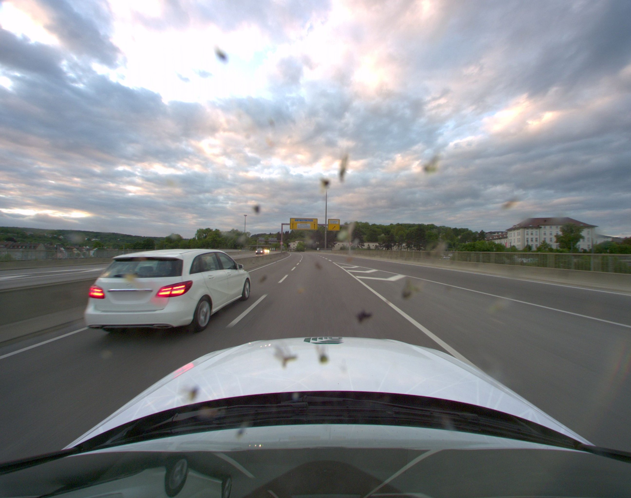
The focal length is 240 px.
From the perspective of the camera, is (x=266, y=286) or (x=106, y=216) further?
(x=266, y=286)

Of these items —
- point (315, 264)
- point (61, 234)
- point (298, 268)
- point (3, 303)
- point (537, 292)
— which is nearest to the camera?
point (61, 234)

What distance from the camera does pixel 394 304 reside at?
6450 millimetres

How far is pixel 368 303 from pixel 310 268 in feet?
37.8

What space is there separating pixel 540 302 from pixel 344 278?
24.2 ft

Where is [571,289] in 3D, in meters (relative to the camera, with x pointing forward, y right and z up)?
(8.38, 8.93, -1.45)

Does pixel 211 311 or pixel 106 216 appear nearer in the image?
pixel 106 216

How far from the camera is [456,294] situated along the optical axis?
773 centimetres

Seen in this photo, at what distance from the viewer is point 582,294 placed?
24.8ft

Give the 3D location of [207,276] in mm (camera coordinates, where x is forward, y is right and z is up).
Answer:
(4787, -2284, -575)

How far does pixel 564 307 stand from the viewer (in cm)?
590

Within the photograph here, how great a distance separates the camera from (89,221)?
10.2ft

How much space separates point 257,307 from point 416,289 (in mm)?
5584

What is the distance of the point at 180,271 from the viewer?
4089 mm

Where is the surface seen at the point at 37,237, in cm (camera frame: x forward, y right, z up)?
(290, -347, 12)

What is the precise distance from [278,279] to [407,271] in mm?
8607

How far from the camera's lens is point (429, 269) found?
16462 millimetres

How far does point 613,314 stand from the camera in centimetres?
527

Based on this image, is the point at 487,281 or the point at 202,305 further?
the point at 487,281

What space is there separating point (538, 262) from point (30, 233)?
65.6ft

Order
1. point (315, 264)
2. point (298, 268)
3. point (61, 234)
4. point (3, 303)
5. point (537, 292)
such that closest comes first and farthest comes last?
point (61, 234), point (3, 303), point (537, 292), point (298, 268), point (315, 264)

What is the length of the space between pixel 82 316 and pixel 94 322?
161 millimetres

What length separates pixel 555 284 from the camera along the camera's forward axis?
30.5 feet
